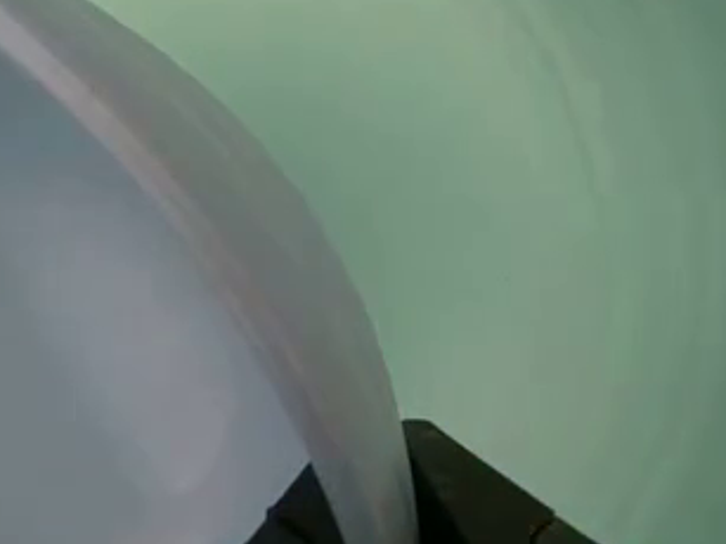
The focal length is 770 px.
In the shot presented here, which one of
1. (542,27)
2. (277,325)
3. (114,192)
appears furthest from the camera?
(542,27)

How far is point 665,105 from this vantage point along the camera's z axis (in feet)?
0.537

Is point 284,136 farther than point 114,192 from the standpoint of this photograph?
Yes

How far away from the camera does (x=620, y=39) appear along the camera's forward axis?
16.2 centimetres

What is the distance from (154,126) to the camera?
6.6 centimetres

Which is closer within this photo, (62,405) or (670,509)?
(62,405)

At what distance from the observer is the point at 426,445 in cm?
9.3

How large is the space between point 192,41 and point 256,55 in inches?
0.57

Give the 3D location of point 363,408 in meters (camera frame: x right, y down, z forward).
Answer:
(0.000, 0.014, 0.077)

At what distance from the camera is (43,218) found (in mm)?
116

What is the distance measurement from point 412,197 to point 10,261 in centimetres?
8.8

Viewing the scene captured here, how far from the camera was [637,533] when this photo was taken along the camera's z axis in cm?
18.0

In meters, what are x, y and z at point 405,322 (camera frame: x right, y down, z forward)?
(0.010, 0.012, 0.180)

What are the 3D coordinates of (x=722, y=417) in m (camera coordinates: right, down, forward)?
(0.079, 0.033, 0.174)

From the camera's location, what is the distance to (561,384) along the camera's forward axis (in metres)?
0.179

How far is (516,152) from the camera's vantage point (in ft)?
0.554

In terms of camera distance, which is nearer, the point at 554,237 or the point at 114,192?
the point at 114,192

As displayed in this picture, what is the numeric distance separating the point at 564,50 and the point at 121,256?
10.0 centimetres

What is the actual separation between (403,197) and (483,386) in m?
0.048

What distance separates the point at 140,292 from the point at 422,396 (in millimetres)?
85

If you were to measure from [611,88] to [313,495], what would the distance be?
12.0 cm

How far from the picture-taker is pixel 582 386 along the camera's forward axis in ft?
0.584

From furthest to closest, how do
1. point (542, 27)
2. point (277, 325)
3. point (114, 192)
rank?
point (542, 27)
point (114, 192)
point (277, 325)
